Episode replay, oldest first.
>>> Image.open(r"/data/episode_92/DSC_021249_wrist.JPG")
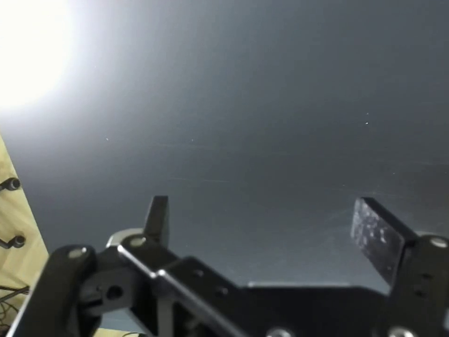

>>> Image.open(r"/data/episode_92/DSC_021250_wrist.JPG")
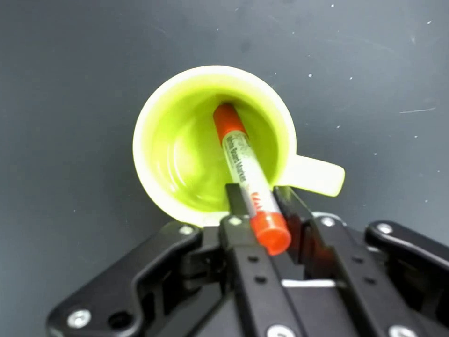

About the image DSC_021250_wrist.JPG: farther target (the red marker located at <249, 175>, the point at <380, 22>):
The point at <380, 22>.
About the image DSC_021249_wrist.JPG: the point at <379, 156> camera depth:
48.3 centimetres.
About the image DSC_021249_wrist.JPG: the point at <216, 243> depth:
60.6 centimetres.
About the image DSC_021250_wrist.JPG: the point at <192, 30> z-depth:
27.6 centimetres.
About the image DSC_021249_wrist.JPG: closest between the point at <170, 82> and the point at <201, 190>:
The point at <170, 82>.
